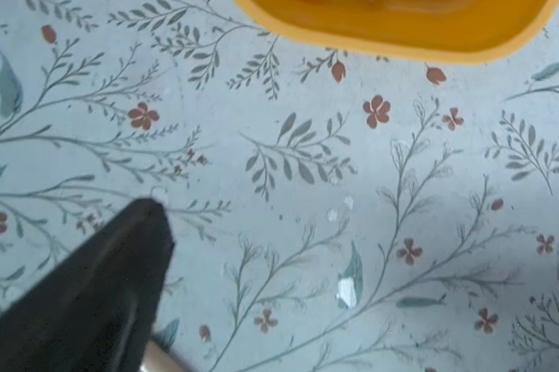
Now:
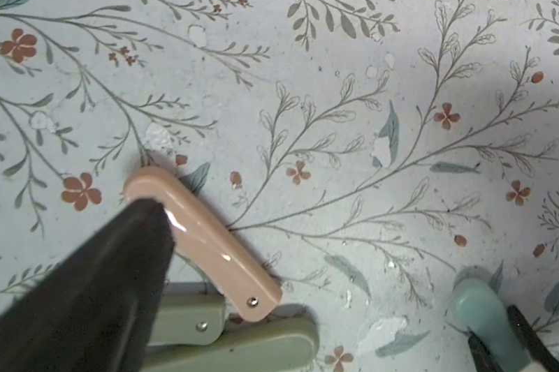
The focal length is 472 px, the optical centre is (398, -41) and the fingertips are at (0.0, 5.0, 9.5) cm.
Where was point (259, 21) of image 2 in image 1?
[219, 177]
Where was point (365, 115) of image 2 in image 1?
[328, 258]
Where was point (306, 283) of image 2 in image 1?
out of view
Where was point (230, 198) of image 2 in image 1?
[200, 351]
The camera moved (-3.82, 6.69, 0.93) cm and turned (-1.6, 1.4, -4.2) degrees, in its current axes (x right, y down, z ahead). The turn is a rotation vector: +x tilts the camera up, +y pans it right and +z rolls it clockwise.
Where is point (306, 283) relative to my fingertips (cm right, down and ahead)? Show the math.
Same point in image 1: out of view, so can't triangulate
Estimated depth: about 25.8 cm
Right of the camera: about -5.0 cm
Down from the camera: about 16.7 cm
Offset = (right, down, depth) - fingertips = (-5.0, 16.7, 25.8) - (0.0, 5.0, 9.5) = (-5.0, 11.7, 16.3) cm
Between the fingers? no
